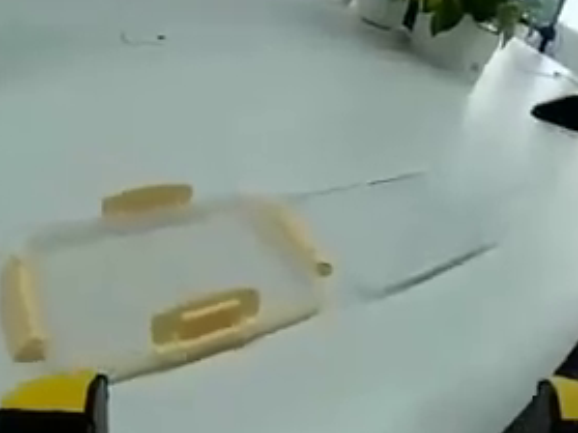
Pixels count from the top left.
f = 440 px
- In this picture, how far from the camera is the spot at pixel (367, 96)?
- 57.7 cm.
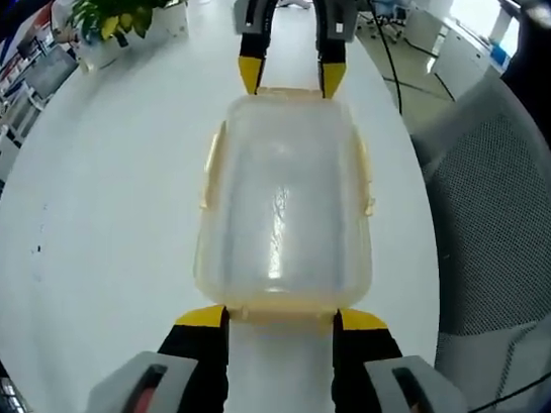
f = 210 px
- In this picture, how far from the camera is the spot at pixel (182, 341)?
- 6.9 cm.
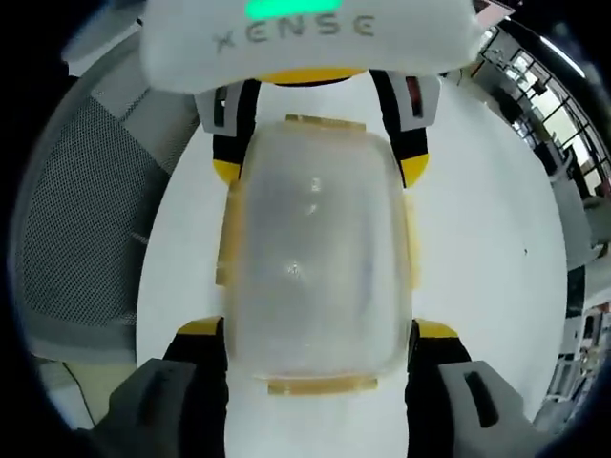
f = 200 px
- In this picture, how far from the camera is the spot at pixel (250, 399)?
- 13.6 cm.
